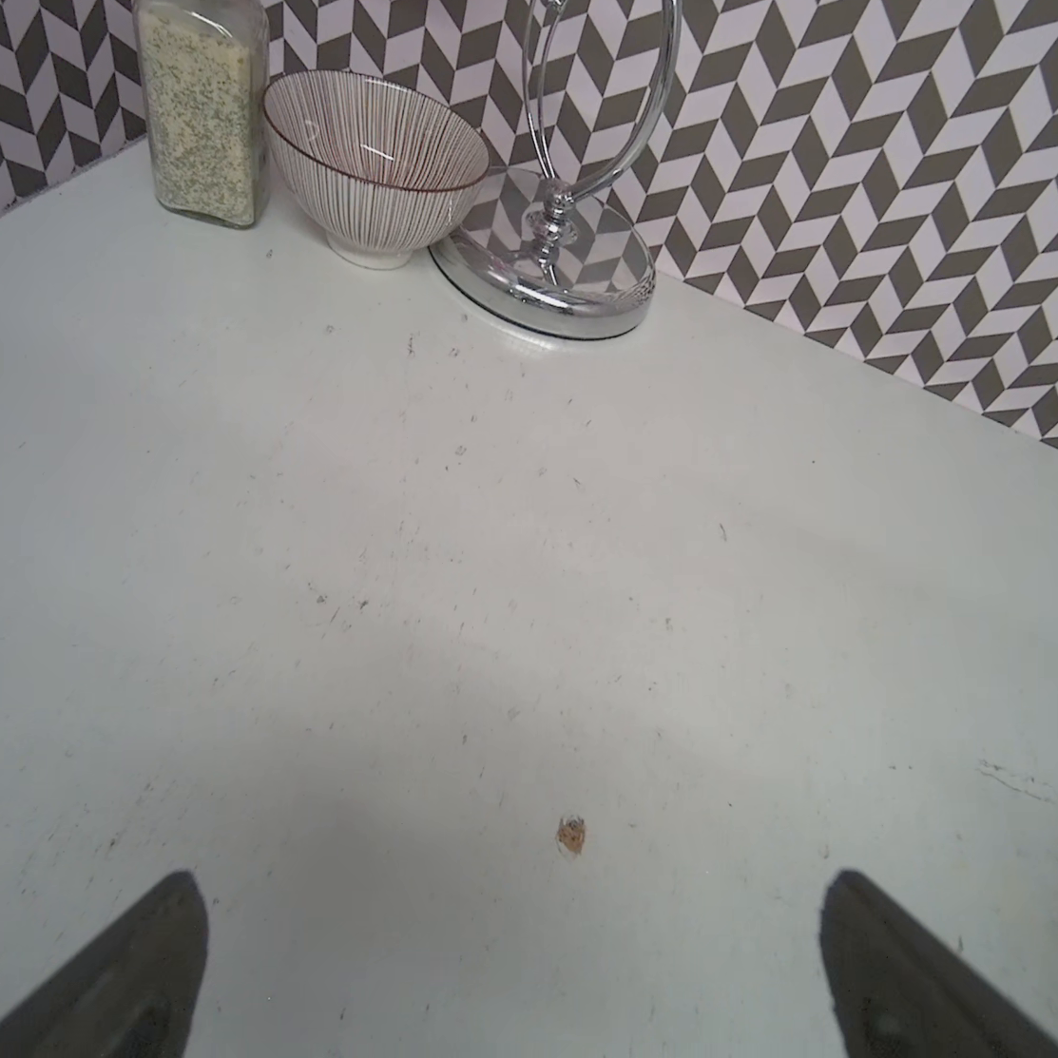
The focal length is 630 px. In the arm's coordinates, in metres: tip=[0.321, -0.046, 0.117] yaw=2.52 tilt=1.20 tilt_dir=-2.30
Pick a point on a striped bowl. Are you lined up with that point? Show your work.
Striped bowl: pixel (382, 161)
Where the gripper would land if it went straight down: (389, 1006)
Error right in the picture: about -0.048 m
Error up in the picture: about 0.384 m
Picture right, in the arm's axes = (cos(yaw), sin(yaw)) = (cos(2.52), sin(2.52)) = (-0.813, 0.582)
Picture up, in the arm's axes = (-sin(yaw), cos(yaw)) = (-0.582, -0.813)
Move = error right * picture right + error up * picture up = -0.048 * (-0.813, 0.582) + 0.384 * (-0.582, -0.813) = (-0.184, -0.340) m
Goal = tip + move = (0.321, -0.046) + (-0.184, -0.340) = (0.137, -0.386) m
Distance to move = sqrt((-0.184)^2 + (-0.340)^2) = 0.387 m
Lined up (within 0.02 m)? 0.387 >= 0.02, so no
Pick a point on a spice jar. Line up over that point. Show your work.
Spice jar: pixel (204, 33)
Where the gripper would land if it went straight down: (389, 1006)
Error right in the picture: about -0.129 m
Error up in the picture: about 0.319 m
Picture right, in the arm's axes = (cos(yaw), sin(yaw)) = (cos(2.52), sin(2.52)) = (-0.813, 0.582)
Picture up, in the arm's axes = (-sin(yaw), cos(yaw)) = (-0.582, -0.813)
Move = error right * picture right + error up * picture up = -0.129 * (-0.813, 0.582) + 0.319 * (-0.582, -0.813) = (-0.081, -0.334) m
Goal = tip + move = (0.321, -0.046) + (-0.081, -0.334) = (0.240, -0.380) m
Distance to move = sqrt((-0.081)^2 + (-0.334)^2) = 0.344 m
Lined up to begin with (within 0.02 m)? 0.344 >= 0.02, so no
